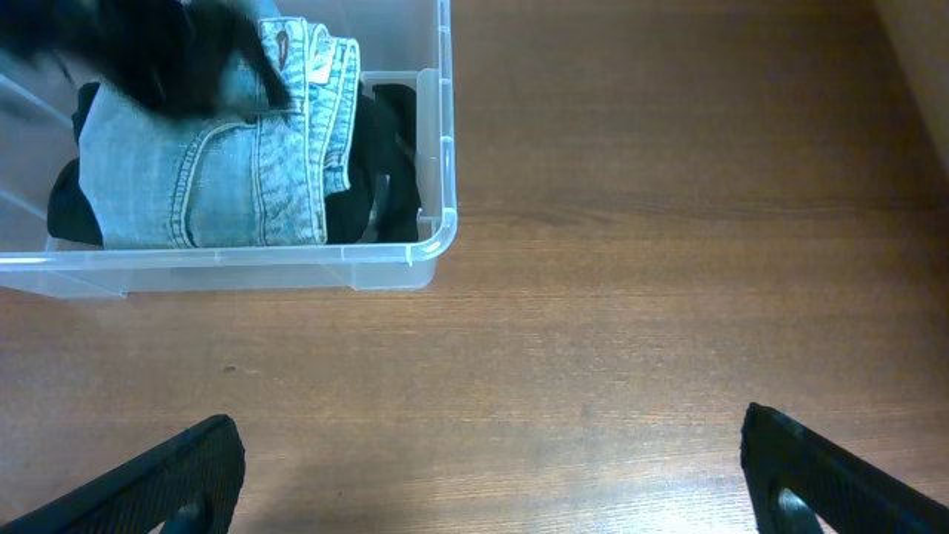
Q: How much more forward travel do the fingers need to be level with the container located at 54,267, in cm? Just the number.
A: 20.1
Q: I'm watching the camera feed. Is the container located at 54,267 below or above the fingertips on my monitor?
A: above
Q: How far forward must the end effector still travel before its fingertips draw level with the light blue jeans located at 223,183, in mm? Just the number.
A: 266
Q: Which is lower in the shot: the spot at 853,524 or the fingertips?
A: the spot at 853,524
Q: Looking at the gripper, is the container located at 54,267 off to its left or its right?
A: left
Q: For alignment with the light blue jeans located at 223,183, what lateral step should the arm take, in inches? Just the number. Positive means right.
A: -7.1
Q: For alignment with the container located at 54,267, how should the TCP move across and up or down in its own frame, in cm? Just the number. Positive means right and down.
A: -26.5, 5.6
